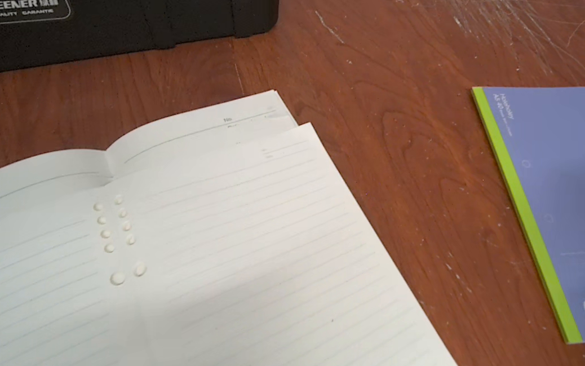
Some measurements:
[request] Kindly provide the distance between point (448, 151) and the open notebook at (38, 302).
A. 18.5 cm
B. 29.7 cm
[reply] B. 29.7 cm
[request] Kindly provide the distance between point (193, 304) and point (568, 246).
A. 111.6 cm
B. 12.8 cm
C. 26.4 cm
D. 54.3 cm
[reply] C. 26.4 cm
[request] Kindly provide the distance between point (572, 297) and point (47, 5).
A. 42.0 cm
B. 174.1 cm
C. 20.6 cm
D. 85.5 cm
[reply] A. 42.0 cm
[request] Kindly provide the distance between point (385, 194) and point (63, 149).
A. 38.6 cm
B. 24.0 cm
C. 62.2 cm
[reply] B. 24.0 cm
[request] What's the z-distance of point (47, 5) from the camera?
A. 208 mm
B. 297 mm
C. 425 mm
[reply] B. 297 mm
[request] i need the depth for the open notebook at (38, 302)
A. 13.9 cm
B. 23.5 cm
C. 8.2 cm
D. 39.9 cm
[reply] B. 23.5 cm
